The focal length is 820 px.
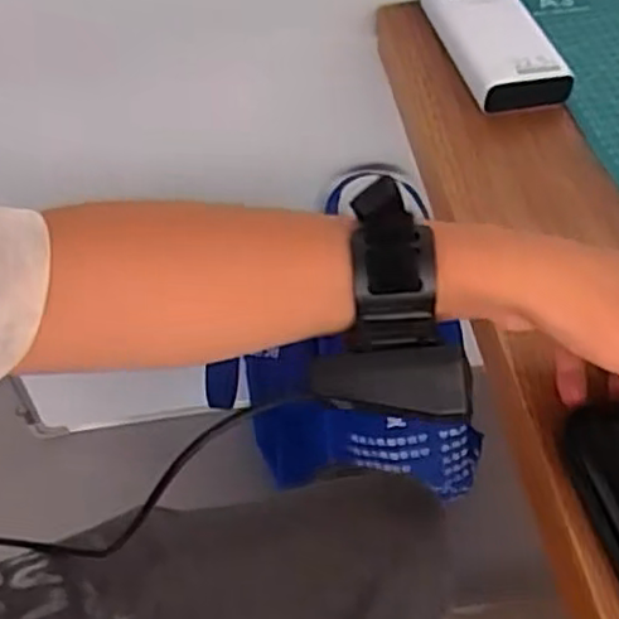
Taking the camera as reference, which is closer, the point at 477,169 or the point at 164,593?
the point at 164,593

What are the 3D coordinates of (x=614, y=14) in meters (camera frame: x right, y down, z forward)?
(0.243, -0.236, 0.662)

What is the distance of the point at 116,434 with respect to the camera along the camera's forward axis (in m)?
1.259

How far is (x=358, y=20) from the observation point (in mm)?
701

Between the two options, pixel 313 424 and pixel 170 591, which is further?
pixel 313 424

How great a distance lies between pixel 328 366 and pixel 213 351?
2.25 inches

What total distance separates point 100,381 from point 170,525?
68.1 cm

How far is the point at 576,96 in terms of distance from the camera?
59.5cm

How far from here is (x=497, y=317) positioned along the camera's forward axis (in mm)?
378

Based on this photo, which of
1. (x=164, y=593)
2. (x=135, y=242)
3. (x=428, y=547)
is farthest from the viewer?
(x=428, y=547)

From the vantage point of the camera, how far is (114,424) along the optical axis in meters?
1.256

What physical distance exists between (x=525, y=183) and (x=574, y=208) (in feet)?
0.125

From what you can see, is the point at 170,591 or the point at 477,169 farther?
the point at 477,169

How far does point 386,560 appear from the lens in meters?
0.558

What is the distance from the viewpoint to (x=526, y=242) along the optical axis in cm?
36.6

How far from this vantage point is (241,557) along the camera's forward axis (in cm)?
54.2

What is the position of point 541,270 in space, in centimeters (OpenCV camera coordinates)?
(10.0, -1.7, 35.9)

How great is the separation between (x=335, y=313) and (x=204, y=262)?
0.063 metres

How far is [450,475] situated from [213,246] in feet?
2.389

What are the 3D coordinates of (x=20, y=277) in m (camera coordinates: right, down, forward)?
(-0.124, -0.013, 0.346)

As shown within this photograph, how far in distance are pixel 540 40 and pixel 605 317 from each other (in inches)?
12.25

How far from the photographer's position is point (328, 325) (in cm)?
37.9

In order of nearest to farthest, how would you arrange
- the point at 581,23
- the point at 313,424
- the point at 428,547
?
1. the point at 428,547
2. the point at 581,23
3. the point at 313,424
